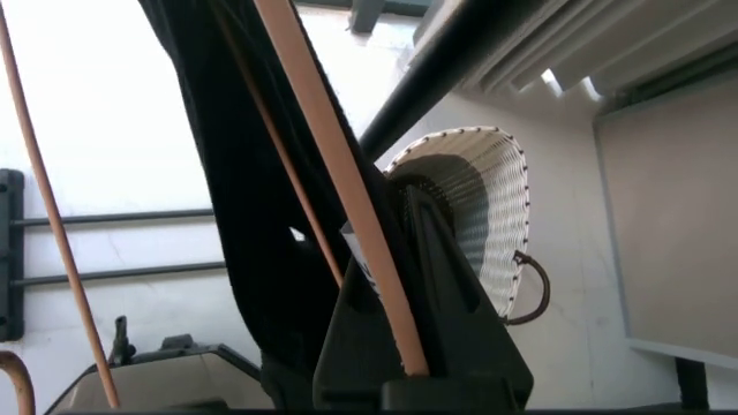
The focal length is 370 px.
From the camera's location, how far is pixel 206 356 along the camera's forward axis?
0.777m

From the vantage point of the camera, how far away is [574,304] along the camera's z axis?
4.197ft

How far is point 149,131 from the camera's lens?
0.968 metres

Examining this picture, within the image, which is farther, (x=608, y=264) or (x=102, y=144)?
(x=608, y=264)

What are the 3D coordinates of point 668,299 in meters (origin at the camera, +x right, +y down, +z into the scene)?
(0.944, 0.285, 1.167)

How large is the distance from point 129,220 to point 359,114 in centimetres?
68.0

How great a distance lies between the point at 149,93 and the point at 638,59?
4.573 feet

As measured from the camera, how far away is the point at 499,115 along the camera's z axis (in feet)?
4.082

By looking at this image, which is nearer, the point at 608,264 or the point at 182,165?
the point at 182,165

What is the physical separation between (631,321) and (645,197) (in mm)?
430

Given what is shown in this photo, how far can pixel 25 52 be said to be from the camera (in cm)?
90.6

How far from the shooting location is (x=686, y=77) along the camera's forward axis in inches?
43.60

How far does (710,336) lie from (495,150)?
0.895 metres

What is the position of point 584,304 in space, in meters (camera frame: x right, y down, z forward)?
(0.746, 0.333, 1.287)

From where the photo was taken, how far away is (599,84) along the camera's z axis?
1267 mm

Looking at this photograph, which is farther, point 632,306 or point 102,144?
point 632,306

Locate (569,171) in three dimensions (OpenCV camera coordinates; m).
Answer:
(0.701, -0.130, 1.302)

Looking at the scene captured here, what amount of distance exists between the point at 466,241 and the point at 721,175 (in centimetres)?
74.1

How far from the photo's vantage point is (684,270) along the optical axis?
1.121 meters

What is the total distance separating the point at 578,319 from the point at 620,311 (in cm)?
17.7

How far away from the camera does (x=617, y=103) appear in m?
1.294
